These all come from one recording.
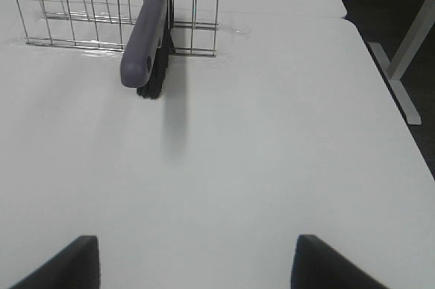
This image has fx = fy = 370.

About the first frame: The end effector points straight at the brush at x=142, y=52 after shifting 4.6 cm left and 4.6 cm up.
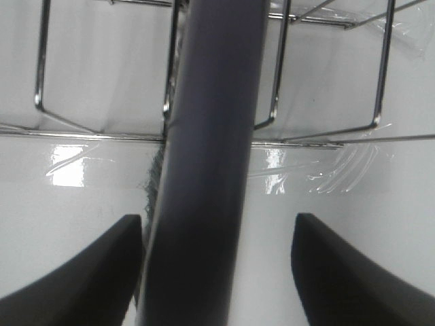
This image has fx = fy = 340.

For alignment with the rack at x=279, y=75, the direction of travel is right.
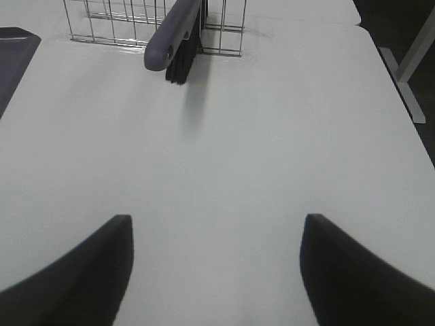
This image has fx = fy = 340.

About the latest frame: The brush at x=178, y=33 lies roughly 32.2 cm from the fingertips.
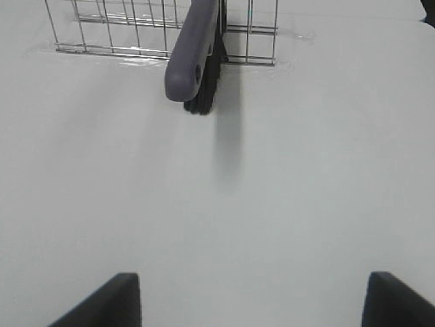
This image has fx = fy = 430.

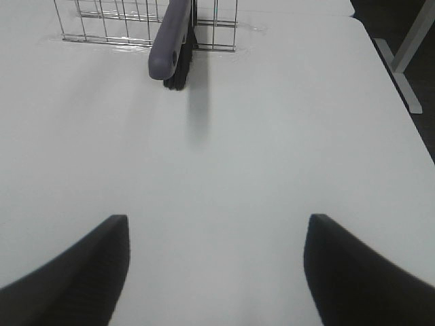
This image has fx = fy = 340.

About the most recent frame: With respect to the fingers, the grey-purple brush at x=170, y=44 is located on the left.
